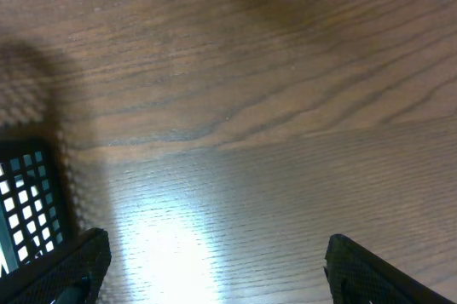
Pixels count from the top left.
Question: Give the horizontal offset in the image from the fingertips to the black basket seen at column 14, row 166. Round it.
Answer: Left 14 cm

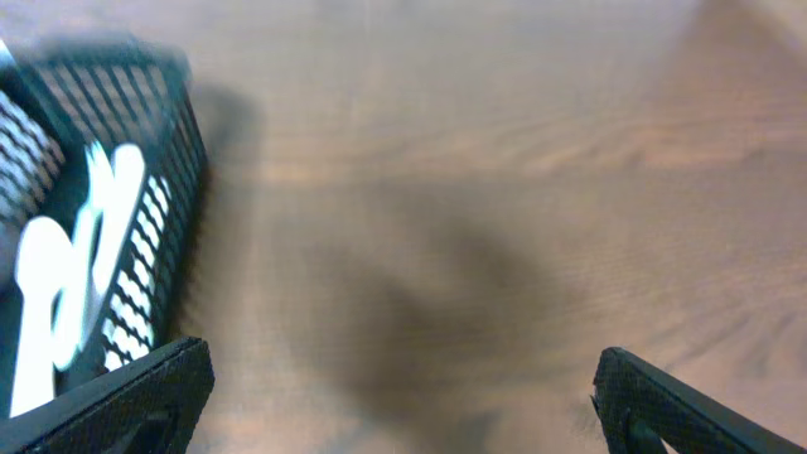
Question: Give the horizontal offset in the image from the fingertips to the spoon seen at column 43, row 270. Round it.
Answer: Left 23 cm

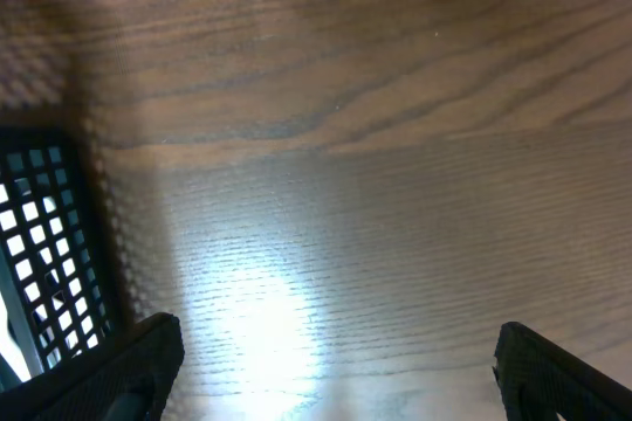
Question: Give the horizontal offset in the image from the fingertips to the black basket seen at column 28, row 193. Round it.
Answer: Left 15 cm

